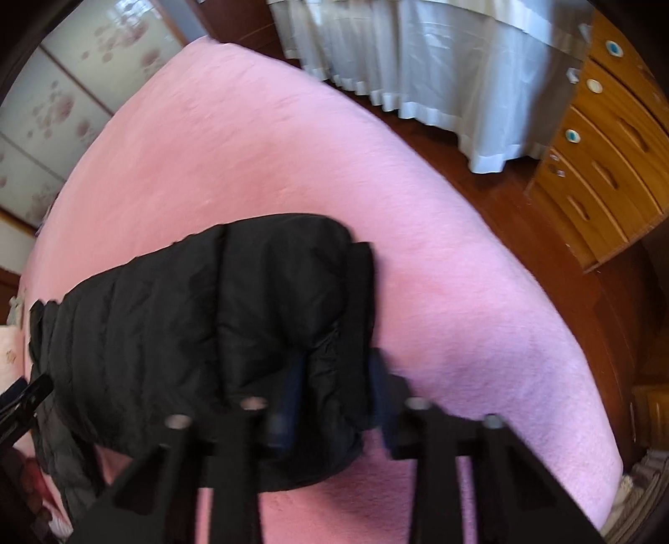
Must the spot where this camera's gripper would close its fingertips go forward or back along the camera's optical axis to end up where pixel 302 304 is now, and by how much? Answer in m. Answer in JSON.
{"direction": "back", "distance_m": 0.026}

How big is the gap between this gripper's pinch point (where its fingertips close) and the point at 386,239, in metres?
0.066

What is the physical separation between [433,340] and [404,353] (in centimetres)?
1.4

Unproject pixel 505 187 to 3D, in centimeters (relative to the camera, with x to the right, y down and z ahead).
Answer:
(54.3, -32.3, 64.5)

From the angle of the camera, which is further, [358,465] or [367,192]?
[367,192]

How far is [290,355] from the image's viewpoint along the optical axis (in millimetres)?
102

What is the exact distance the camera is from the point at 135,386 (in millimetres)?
115

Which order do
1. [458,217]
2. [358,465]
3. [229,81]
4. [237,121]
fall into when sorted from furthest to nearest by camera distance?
1. [229,81]
2. [237,121]
3. [458,217]
4. [358,465]

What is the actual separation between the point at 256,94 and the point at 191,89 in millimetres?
192

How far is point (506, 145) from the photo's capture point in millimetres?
518

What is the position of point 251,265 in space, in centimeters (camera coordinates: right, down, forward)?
(-3.7, -1.0, 10.9)

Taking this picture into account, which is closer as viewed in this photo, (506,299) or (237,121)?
(506,299)

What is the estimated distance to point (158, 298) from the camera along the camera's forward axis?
116mm

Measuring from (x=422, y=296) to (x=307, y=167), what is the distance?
4.37 inches

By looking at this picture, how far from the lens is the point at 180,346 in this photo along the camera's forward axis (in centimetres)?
10.4

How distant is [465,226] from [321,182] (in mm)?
90

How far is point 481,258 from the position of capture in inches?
4.62

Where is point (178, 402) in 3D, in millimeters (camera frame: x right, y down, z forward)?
(-78, 56, 101)

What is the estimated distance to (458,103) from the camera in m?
0.525

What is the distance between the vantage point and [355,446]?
0.313 ft

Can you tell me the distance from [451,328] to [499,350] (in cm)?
2.7

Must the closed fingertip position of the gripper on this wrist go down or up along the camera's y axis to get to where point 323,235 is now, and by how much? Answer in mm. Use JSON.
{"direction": "up", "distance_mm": 59}

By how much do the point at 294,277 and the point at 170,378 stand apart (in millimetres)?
81

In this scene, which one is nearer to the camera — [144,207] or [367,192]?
[367,192]

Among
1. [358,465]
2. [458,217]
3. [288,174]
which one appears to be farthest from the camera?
[288,174]

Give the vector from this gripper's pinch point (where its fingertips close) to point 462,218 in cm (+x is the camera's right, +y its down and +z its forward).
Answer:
(7.2, -7.6, 0.1)

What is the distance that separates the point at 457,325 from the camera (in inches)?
4.20
